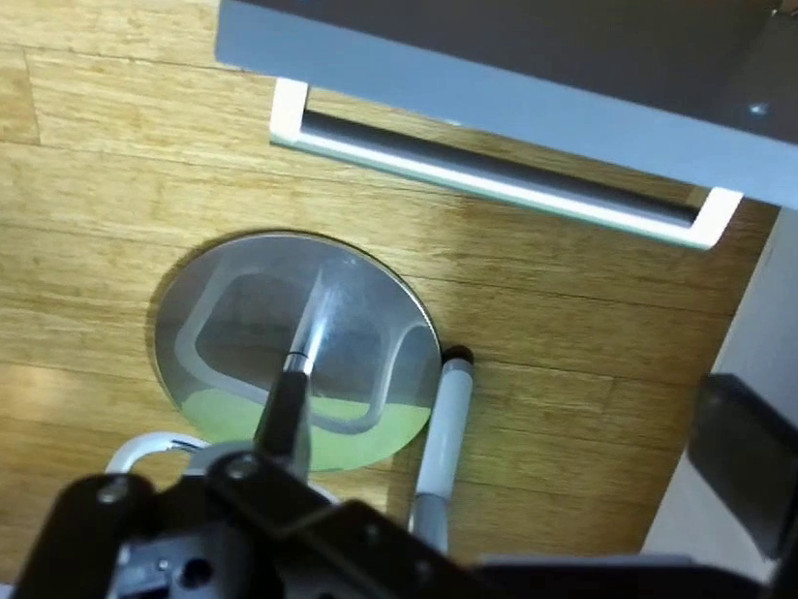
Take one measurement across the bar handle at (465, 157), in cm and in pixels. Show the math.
Physical span ≈ 17.2 cm
Edges: (273, 109), (727, 224)
Span in pixels = √((727 − 273)² + (224 − 109)²) = 468 px
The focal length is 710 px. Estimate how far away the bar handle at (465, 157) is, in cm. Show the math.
Depth = focal length × physical span / span in pixels = 710 × 17.2 / 468 = 26.1 cm
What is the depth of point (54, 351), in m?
1.240
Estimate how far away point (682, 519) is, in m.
1.043
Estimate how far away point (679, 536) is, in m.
1.043
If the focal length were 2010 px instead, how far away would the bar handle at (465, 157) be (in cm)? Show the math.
Depth = focal length × physical span / span in pixels = 2010 × 17.2 / 468 = 73.9 cm
